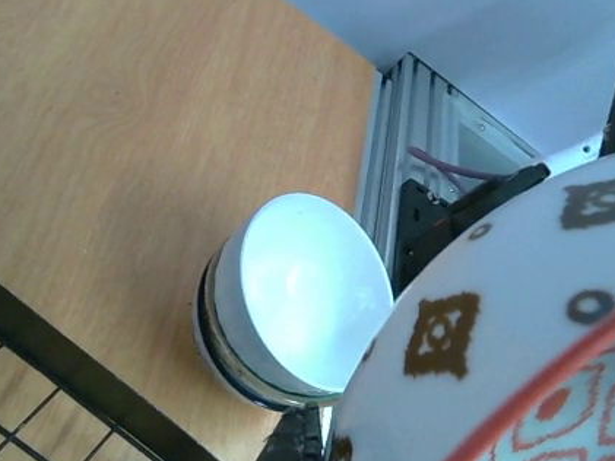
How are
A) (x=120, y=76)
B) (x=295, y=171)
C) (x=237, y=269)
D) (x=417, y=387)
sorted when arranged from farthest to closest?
(x=295, y=171) > (x=120, y=76) > (x=237, y=269) > (x=417, y=387)

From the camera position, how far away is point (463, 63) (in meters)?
0.71

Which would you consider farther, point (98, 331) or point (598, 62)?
point (598, 62)

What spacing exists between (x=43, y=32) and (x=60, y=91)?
49 mm

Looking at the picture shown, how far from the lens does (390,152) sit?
598 millimetres

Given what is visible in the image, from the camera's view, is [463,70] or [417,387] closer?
[417,387]

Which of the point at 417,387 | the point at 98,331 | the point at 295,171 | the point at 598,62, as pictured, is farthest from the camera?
the point at 598,62

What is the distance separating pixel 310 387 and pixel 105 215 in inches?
7.16

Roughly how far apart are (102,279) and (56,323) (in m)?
0.04

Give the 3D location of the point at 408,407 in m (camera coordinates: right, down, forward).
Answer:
(0.011, 0.020, 0.062)

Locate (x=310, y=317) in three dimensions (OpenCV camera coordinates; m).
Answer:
(0.002, 0.051, 0.335)

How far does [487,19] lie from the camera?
25.95 inches

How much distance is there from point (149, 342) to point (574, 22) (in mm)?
583

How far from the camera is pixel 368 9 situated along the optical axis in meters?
0.67

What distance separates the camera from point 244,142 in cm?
48.6

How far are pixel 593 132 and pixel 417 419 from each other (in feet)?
2.65

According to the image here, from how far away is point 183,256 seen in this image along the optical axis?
40.4 centimetres

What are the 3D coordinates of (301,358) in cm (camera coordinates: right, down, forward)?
(-0.3, 7.0, 31.3)

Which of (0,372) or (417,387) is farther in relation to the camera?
(0,372)

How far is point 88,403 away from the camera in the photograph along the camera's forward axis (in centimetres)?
30.2

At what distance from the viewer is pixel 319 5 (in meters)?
0.68

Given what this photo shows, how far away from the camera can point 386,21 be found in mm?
680
